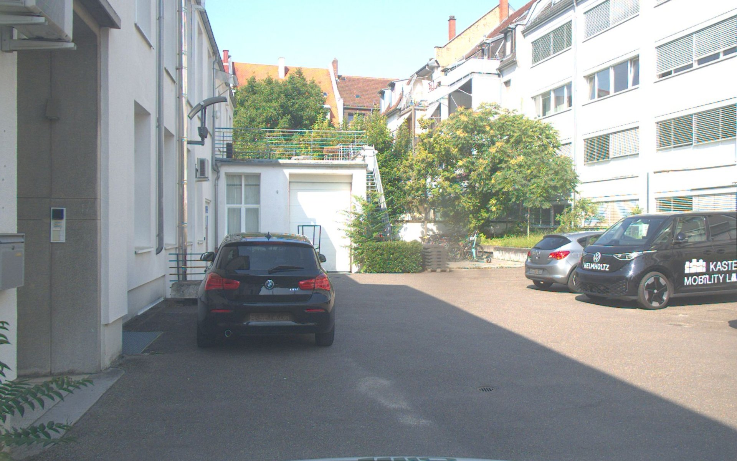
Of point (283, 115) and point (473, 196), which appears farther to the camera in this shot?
point (283, 115)

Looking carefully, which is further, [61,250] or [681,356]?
[681,356]

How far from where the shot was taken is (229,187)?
23.8 metres

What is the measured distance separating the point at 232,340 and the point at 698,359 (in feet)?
18.6

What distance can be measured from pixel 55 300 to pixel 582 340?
22.2ft

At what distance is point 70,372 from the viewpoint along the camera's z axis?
6.22m

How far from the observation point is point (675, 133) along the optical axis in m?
25.8

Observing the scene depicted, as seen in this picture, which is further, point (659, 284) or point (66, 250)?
point (659, 284)

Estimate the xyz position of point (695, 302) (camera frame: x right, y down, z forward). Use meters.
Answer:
(6.84, 1.54, 13.22)

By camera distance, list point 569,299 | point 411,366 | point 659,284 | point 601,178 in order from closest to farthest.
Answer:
point 411,366, point 659,284, point 569,299, point 601,178

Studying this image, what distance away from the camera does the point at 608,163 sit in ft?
98.3

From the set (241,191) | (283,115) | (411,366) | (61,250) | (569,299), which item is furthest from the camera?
(283,115)

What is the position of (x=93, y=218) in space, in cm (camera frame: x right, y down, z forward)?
(-286, -8, 631)

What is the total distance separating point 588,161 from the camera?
31.6m

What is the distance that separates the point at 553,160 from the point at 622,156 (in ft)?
10.2

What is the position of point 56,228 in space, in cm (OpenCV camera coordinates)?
(-317, 1, 618)

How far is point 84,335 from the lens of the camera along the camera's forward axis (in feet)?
20.6

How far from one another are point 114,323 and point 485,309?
726 centimetres

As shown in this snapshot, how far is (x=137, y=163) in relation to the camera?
11.5 meters

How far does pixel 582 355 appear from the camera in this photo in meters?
7.74

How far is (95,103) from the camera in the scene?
628 cm

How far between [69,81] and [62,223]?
4.44 feet

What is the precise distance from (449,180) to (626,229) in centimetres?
1876
